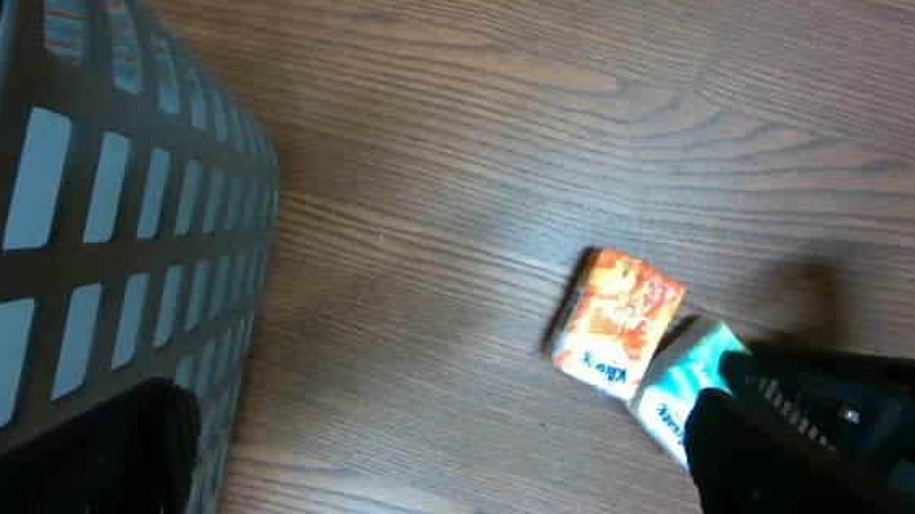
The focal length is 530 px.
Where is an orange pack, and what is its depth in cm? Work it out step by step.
Position in the image: (623, 303)
Edge pixels: (585, 380), (642, 261)
Size in the image = √((642 - 585)² + (380 - 261)²) = 132 px
True size ≈ 7.7 cm
Depth = focal length × true size / size in the image = 530 × 7.7 / 132 = 30.9 cm
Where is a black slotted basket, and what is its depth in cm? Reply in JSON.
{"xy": [99, 159], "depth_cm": 11.7}
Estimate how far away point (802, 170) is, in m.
0.327
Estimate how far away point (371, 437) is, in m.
0.334
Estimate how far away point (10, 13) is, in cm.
8.2
